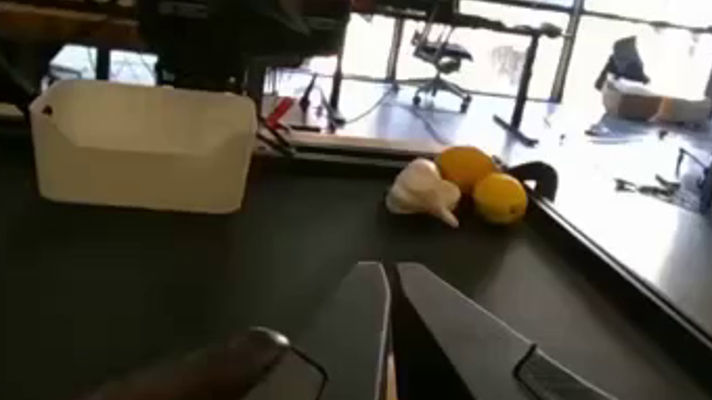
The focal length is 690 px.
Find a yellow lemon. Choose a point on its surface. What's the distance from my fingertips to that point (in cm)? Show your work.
Where the fingertips would meet: at (407, 308), depth ≈ 10.9 cm
Yellow lemon: at (501, 195), depth ≈ 68.5 cm
Forward = object depth - fingertip depth = 68.5 - 10.9 = 57.6 cm
Right of the fingertips ≈ 15.0 cm
Down from the fingertips ≈ -1.4 cm
Total distance = √(forward² + right² + down²) = √(57.6² + 15.0² + (-1.4)²) = 59.5 cm
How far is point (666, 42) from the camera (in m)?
4.271
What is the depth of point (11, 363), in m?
0.374
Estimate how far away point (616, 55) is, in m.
4.277
